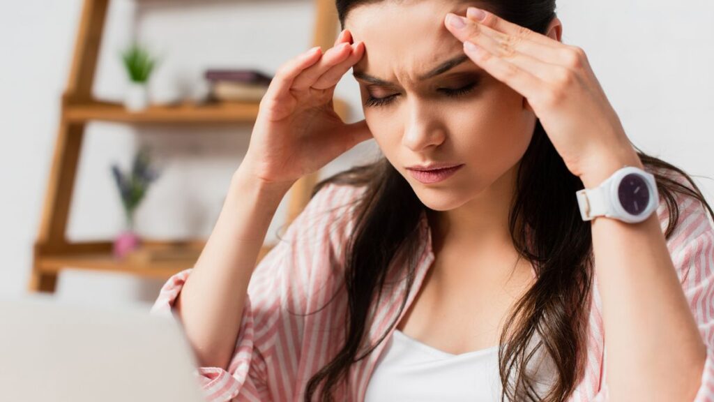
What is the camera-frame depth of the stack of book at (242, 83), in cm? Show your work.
Edges: (203, 78), (272, 79)
Physical span parallel to the image plane: about 19.9 cm
Apparent span = sqrt((272 - 203)^2 + (79 - 78)^2) = 69 px
Focal length: about 750 px
Distance from the camera = focal length * physical span / apparent span = 750 * 19.9 / 69 = 216.3 cm
